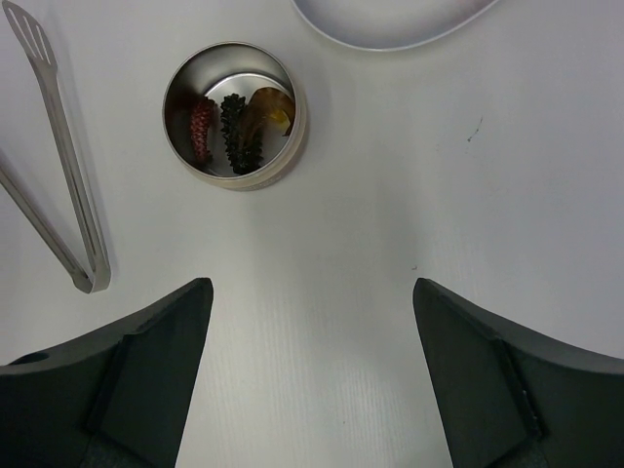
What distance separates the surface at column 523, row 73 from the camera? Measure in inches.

Approximately 12.8 in.

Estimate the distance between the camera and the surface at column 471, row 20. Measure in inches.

Approximately 11.8 in.

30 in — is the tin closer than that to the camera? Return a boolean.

True

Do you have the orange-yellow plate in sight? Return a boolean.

False

